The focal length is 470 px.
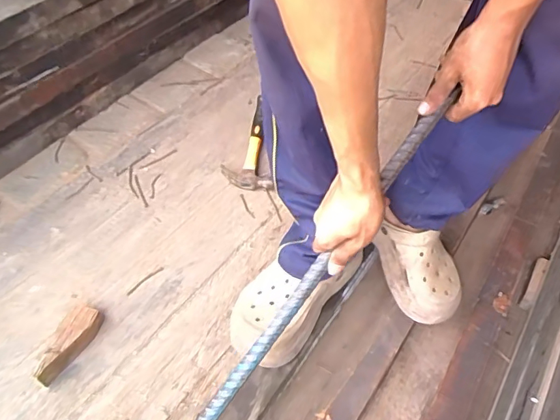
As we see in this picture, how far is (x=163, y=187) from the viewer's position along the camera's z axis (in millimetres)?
1066

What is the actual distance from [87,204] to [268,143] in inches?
21.88

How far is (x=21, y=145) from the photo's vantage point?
1057mm

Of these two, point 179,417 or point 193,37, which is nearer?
point 179,417

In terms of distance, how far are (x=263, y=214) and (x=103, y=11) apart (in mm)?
599

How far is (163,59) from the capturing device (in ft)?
4.37

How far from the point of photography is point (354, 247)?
1.652 feet

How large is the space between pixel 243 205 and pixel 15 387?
51.3cm

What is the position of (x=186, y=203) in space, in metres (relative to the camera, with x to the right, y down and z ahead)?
(-0.203, -0.013, 1.039)

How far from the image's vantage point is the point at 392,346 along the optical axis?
2.513ft

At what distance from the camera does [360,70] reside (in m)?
0.37

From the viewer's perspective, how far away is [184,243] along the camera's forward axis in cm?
96.4

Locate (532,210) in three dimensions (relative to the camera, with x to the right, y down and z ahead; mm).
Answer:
(531, 1, 945)

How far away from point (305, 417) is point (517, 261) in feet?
1.58

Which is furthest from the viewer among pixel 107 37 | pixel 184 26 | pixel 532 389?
pixel 184 26

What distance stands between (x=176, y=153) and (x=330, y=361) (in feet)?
2.03

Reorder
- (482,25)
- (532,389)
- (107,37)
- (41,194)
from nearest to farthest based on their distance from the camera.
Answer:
(482,25), (532,389), (41,194), (107,37)

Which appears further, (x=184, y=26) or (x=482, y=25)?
(x=184, y=26)

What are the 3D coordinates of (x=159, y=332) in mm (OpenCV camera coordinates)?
(-210, 214, 839)

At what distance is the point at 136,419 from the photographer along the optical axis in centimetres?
74.1

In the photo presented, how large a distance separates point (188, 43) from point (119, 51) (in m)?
0.26

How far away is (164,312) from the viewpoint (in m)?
0.86

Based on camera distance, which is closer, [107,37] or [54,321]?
[54,321]
